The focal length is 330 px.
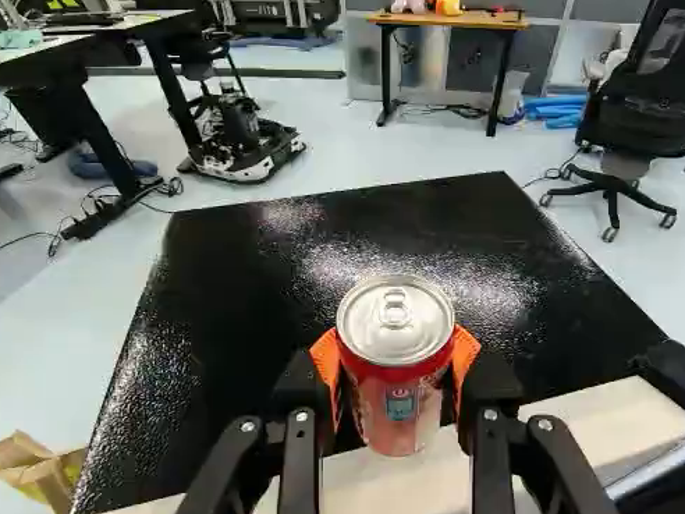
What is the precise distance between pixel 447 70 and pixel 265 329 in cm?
298.0

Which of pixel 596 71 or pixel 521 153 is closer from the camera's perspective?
pixel 596 71

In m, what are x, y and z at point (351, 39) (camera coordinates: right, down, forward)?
(0.093, -1.813, 2.915)

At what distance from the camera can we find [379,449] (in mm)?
189

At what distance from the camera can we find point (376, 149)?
7.907 ft

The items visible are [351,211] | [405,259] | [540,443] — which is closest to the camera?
[540,443]

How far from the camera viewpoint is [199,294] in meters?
0.36

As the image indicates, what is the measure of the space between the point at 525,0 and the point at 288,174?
2.13 meters

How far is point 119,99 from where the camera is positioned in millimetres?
3616

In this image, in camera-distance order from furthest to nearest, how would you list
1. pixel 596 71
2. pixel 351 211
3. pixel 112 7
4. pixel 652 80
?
pixel 112 7, pixel 596 71, pixel 652 80, pixel 351 211

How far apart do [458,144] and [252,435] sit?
8.538 feet

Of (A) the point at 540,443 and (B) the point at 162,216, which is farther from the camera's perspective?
(B) the point at 162,216

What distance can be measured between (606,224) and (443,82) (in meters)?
1.80

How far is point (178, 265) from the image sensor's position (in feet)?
1.28

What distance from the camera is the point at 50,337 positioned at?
140.4 centimetres

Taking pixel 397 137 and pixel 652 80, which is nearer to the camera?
pixel 652 80

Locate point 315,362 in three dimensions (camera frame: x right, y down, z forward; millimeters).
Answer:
(-12, 49, 155)

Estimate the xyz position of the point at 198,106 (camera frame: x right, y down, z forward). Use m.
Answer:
(-1.120, -1.188, 2.926)

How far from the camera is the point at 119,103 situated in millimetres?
3522

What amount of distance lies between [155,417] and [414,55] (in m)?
3.08

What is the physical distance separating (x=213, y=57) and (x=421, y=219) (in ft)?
9.13

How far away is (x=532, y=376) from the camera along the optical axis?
0.798 feet

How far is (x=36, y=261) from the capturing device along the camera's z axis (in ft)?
5.87
